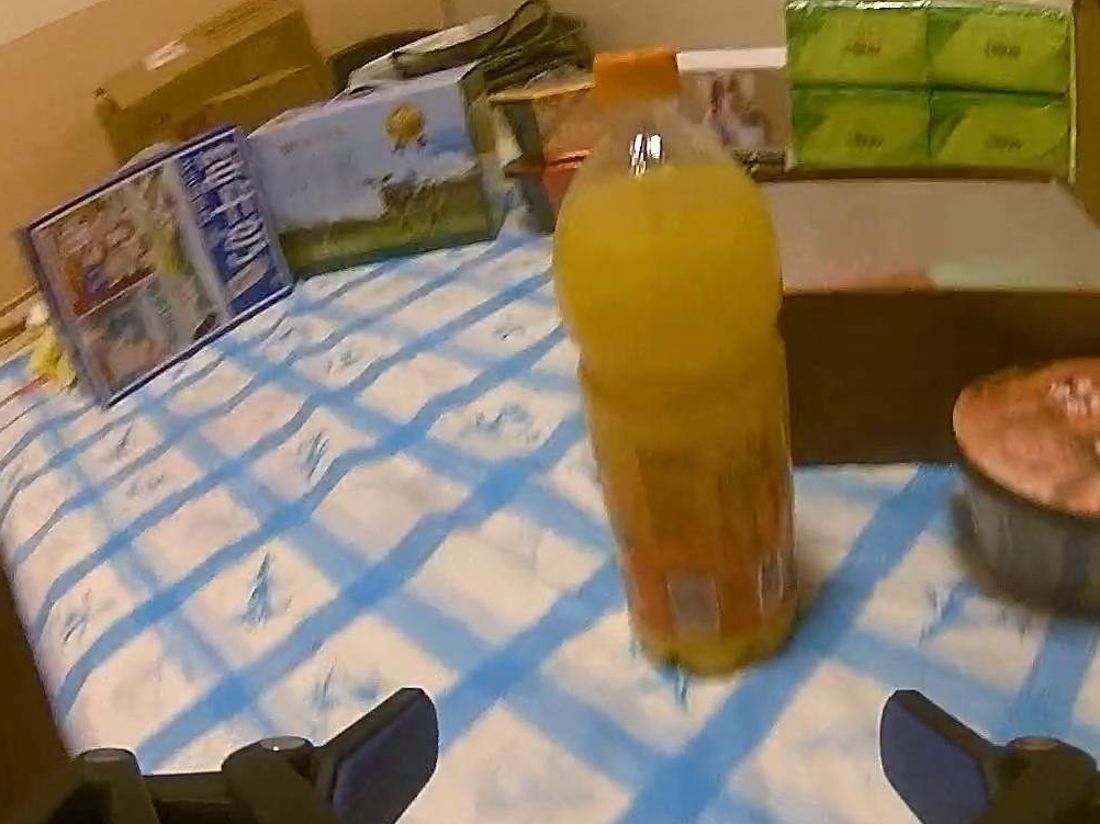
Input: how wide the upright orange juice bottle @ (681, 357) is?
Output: The width across the upright orange juice bottle @ (681, 357) works out to 82 mm.
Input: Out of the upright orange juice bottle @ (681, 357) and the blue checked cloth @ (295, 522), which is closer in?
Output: Of the upright orange juice bottle @ (681, 357) and the blue checked cloth @ (295, 522), the lower depth value goes to the upright orange juice bottle.
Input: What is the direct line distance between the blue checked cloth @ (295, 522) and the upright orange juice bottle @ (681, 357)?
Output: Measured in 3D, the distance from the blue checked cloth @ (295, 522) to the upright orange juice bottle @ (681, 357) is 352 mm.
